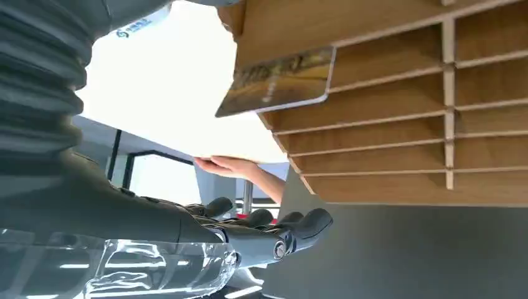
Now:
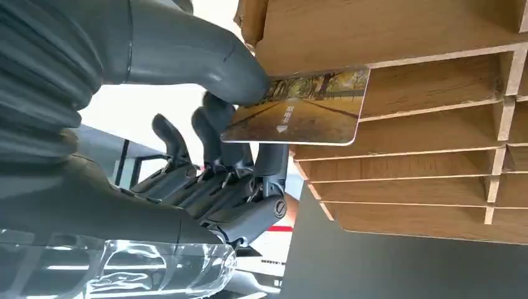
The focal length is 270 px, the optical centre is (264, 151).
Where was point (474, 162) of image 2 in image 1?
[431, 129]
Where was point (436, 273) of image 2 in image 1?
[412, 242]
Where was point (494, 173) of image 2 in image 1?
[447, 137]
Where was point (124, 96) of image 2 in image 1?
[115, 84]
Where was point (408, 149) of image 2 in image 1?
[370, 118]
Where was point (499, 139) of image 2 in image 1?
[446, 103]
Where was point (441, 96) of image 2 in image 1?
[393, 67]
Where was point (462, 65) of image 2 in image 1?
[411, 38]
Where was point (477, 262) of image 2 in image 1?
[449, 230]
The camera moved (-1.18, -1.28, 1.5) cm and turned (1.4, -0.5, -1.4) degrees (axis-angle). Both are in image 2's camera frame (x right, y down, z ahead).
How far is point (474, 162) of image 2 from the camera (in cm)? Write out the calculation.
Same point in image 1: (431, 129)
Lens distortion: small
Corrected for the turn = (431, 129) rotated by (-1.4, 0.5, 1.4) degrees = (434, 140)
Parallax in x = 434 − 474 = -40 px
Pixels from centre = 434 − 264 = 170 px
Depth = (focal length × move right − pixels from centre × move ahead) / parallax = (270 × (-1.18) − 170 × 1.5) / (-40) = (-318.6 − 255) / (-40) = -573.6 / (-40) = 14.3 cm
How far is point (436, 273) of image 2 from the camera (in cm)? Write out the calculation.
Same point in image 1: (412, 242)
Lens distortion: small
Corrected for the turn = (412, 242) rotated by (-1.4, 0.5, 1.4) degrees = (414, 254)
Parallax in x = 414 − 436 = -22 px
Pixels from centre = 414 − 264 = 150 px
Depth = (focal length × move right − pixels from centre × move ahead) / parallax = (270 × (-1.18) − 150 × 1.5) / (-22) = (-318.6 − 225) / (-22) = -543.6 / (-22) = 24.7 cm
